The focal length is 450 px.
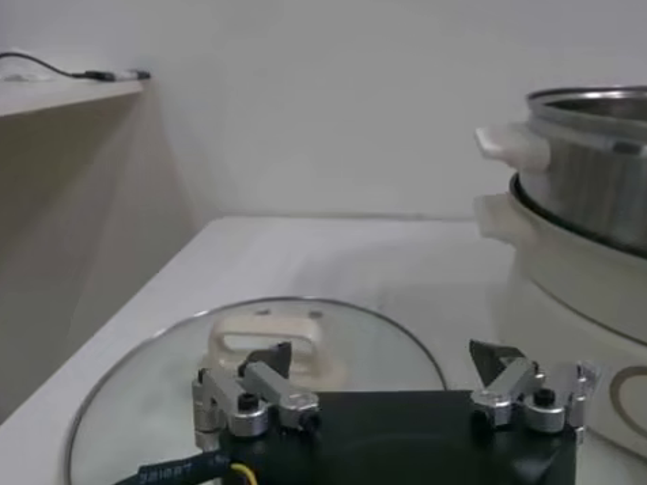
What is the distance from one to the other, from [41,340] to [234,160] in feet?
1.87

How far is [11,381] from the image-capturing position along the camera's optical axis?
98.7 cm

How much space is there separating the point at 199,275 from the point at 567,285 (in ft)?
1.36

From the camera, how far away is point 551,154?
0.930 ft

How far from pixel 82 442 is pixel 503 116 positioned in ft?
2.01

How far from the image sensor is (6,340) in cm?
93.9

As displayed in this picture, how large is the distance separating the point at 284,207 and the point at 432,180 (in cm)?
24.0

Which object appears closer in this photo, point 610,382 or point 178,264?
point 610,382

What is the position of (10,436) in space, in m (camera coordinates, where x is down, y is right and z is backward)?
(0.142, -0.228, -0.341)

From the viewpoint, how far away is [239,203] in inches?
29.19

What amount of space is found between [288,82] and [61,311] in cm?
62.2

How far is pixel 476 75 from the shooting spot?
23.85 inches

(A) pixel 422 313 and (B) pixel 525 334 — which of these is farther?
(A) pixel 422 313

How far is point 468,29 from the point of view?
1.918ft

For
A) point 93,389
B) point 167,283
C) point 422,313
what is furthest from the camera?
point 167,283

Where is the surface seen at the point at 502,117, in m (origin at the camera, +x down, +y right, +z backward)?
(-0.180, 0.257, -0.623)

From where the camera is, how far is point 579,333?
0.28m

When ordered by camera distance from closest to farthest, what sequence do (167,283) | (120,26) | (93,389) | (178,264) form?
(93,389) < (167,283) < (178,264) < (120,26)

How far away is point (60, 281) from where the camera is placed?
2.811ft

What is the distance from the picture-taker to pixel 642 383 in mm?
257

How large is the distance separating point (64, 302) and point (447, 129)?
2.495 ft

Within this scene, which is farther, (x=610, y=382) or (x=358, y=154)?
(x=358, y=154)

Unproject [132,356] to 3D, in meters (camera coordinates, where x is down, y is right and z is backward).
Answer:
(0.103, -0.171, -0.415)
